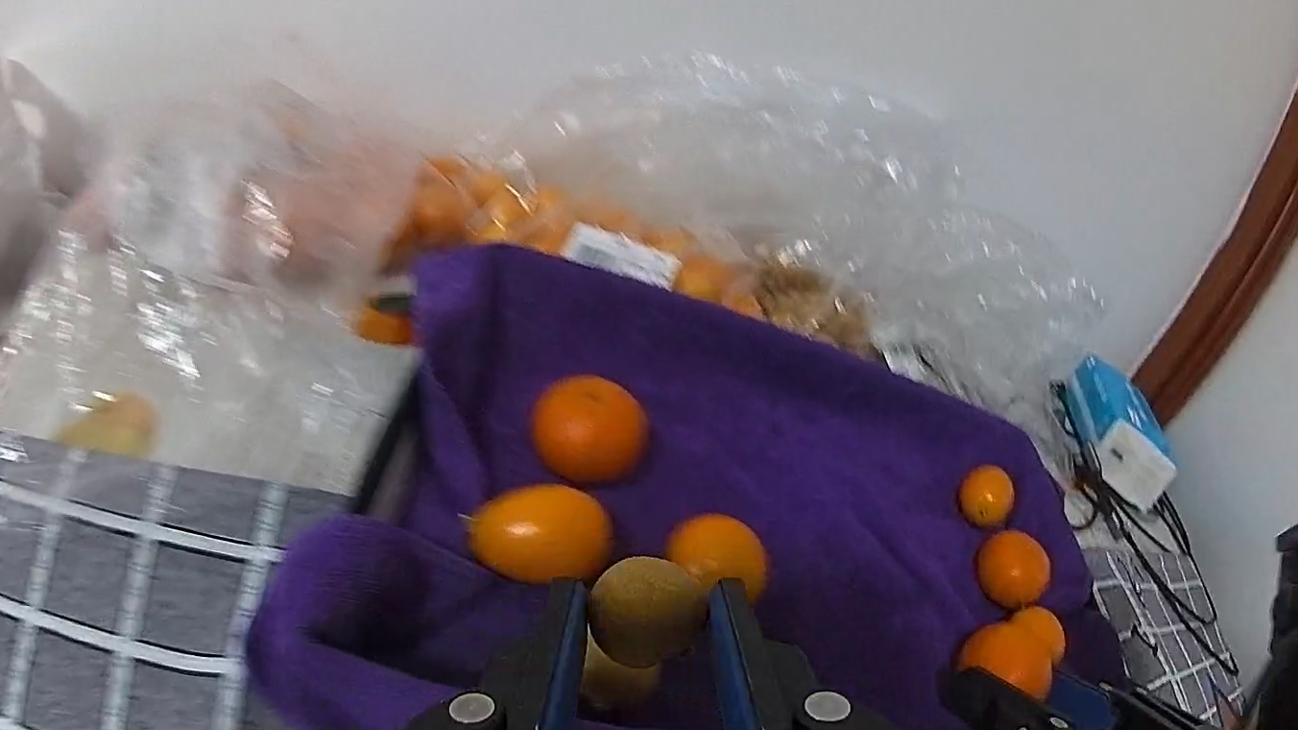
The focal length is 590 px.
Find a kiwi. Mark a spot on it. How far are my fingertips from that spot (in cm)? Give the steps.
Where the fingertips would meet: pixel (645, 598), depth: about 13.1 cm
Kiwi: pixel (647, 608), depth: about 11.4 cm
Ahead = object depth - fingertip depth = 11.4 - 13.1 = -1.7 cm
Right of the fingertips: about 0.0 cm
Down from the fingertips: about -0.2 cm
Total distance = sqrt(ahead^2 + right^2 + down^2) = sqrt((-1.7)^2 + 0.0^2 + (-0.2)^2) = 1.7 cm
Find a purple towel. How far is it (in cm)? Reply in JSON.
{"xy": [845, 460], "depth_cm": 28.0}
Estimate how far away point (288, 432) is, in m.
0.181
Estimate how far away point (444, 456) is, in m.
0.189
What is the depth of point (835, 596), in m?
0.218
